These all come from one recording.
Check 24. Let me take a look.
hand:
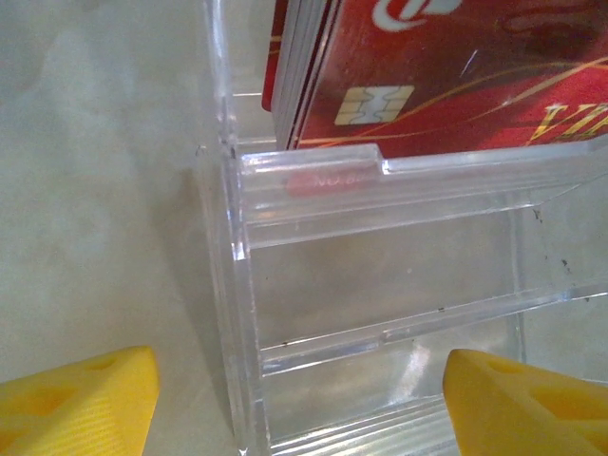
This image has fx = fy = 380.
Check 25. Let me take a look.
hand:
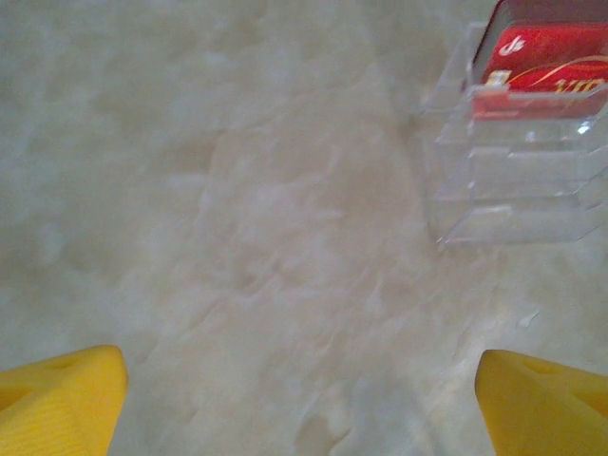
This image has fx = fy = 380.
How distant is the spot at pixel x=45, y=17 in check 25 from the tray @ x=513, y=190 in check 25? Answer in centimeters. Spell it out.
Thirty-four centimetres
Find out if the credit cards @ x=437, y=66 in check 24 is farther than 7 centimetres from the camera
Nope
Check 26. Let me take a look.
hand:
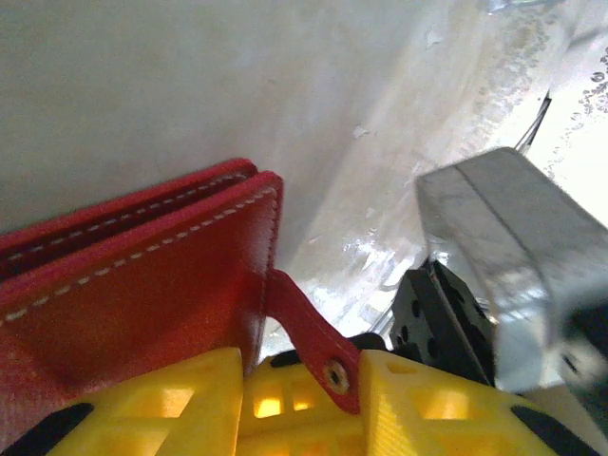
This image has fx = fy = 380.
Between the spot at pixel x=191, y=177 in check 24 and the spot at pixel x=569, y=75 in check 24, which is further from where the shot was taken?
The spot at pixel x=191, y=177 in check 24
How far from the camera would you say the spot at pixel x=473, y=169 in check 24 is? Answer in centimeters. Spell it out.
Seven centimetres
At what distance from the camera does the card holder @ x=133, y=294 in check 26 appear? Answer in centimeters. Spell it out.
Seven centimetres
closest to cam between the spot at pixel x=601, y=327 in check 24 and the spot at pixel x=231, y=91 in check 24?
The spot at pixel x=231, y=91 in check 24
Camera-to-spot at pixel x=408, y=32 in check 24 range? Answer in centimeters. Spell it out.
Four centimetres
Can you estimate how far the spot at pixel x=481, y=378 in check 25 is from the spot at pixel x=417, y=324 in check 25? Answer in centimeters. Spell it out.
Fifteen centimetres
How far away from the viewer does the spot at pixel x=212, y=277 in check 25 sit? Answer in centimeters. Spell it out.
Twenty-three centimetres
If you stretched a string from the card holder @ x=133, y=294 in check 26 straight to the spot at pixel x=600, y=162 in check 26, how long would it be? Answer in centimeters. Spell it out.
Seventy-one centimetres
